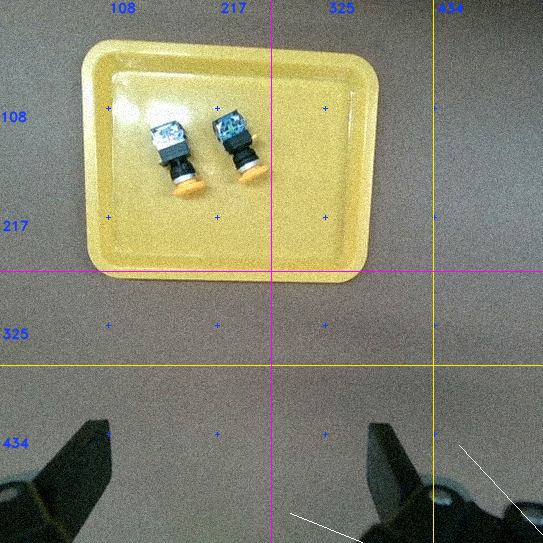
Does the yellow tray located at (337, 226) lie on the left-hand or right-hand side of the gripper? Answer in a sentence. Relative to my fingers, the yellow tray located at (337, 226) is on my right.
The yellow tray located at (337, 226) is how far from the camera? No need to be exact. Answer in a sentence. The estimated depth of the yellow tray located at (337, 226) from the camera is 555 millimeters.
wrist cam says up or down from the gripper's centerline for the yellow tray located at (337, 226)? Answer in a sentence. To aim directly at the yellow tray located at (337, 226), the end effector must shift, in its own camera frame, up.
